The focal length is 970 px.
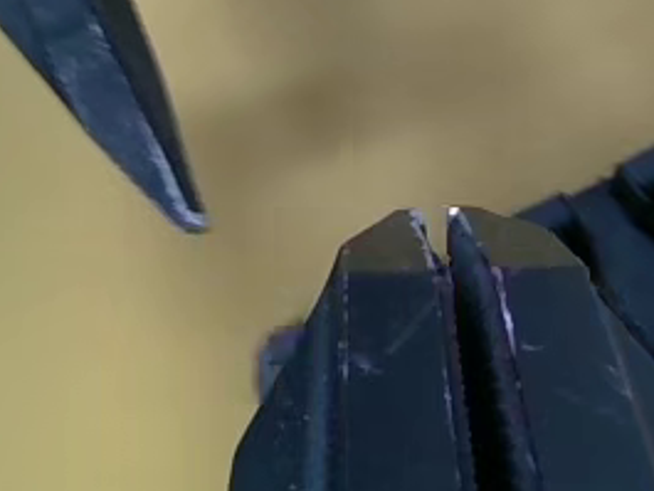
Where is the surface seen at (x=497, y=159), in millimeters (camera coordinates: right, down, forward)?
(28, -14, 158)

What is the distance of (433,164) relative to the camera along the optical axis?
16.0 centimetres

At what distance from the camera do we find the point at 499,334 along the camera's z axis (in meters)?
0.072

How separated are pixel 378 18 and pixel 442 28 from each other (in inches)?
0.49

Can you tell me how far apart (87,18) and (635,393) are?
0.087 m

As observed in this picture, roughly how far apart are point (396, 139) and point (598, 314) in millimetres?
94

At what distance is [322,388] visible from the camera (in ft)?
0.225

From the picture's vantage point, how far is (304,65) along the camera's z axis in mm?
176

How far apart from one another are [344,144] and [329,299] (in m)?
0.093

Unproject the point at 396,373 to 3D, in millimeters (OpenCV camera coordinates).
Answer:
(5, 9, 68)

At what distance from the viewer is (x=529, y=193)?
15.4cm

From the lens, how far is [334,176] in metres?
0.163

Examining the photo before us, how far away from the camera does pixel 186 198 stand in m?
0.126

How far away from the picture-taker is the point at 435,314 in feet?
0.240

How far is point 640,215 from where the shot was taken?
0.133 meters

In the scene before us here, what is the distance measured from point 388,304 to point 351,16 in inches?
4.55

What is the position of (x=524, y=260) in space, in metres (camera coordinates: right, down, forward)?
(0.016, 0.001, 0.080)
